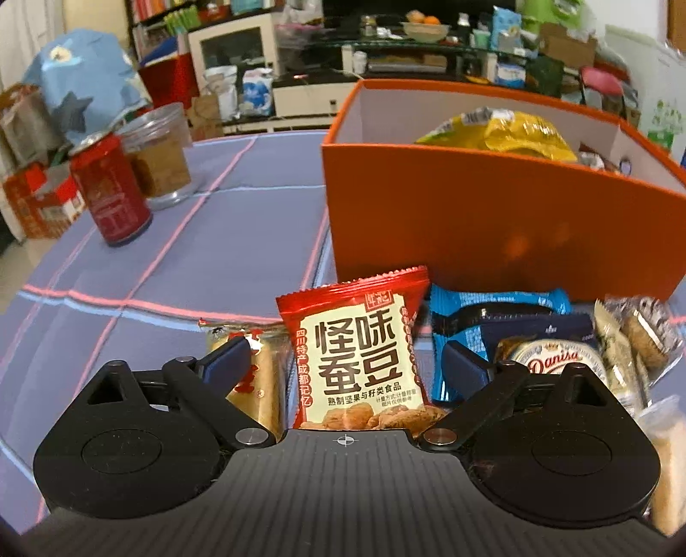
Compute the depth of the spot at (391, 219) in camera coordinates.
I'd estimate 16.3 centimeters.

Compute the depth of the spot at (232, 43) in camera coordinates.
I'd estimate 126.2 centimeters.

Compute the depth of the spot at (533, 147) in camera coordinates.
I'd estimate 17.6 centimeters.

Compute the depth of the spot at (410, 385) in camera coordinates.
I'd estimate 12.8 centimeters.

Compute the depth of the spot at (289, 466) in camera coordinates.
I'd estimate 5.2 centimeters.

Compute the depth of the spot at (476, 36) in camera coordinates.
I'd estimate 110.3 centimeters.

